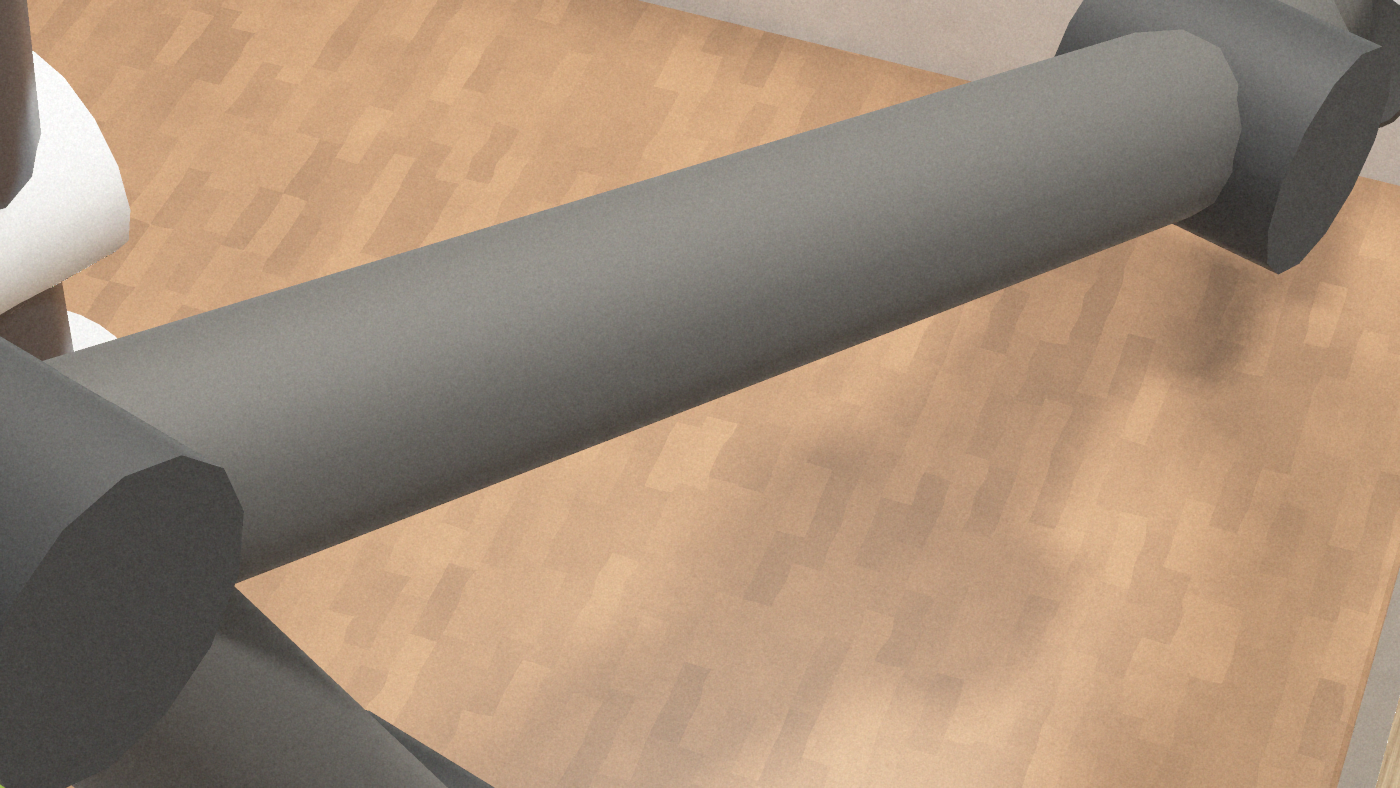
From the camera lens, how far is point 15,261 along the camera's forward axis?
1060 mm

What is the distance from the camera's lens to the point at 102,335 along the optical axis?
1168mm

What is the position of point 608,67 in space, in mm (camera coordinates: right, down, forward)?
(-36, -129, 1324)

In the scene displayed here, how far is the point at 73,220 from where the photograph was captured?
1.069 meters

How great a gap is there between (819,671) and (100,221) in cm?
27.8

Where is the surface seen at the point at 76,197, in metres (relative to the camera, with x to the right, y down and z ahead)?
(-0.198, -0.063, 1.067)

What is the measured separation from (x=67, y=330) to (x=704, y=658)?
0.787 ft

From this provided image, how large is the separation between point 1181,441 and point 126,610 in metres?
0.630

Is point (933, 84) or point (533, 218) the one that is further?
point (933, 84)

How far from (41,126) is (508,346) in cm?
39.4

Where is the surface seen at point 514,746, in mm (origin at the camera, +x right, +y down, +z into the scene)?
(-60, 115, 1090)

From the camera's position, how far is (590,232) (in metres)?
0.750

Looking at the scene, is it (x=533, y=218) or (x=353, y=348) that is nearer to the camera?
(x=353, y=348)

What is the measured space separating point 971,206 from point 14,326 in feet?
1.265

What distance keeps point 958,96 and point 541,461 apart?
7.39 inches

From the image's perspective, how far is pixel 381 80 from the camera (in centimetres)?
131.7

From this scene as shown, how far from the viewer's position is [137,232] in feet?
4.117

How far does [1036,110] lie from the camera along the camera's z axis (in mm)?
872

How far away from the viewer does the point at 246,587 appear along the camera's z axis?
1.135m

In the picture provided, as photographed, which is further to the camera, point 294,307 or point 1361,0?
point 1361,0

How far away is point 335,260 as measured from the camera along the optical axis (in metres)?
1.246

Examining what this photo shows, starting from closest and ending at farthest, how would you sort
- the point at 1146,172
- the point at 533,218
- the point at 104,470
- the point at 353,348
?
the point at 104,470 → the point at 353,348 → the point at 533,218 → the point at 1146,172

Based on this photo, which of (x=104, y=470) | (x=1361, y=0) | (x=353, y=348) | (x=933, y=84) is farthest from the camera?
(x=933, y=84)
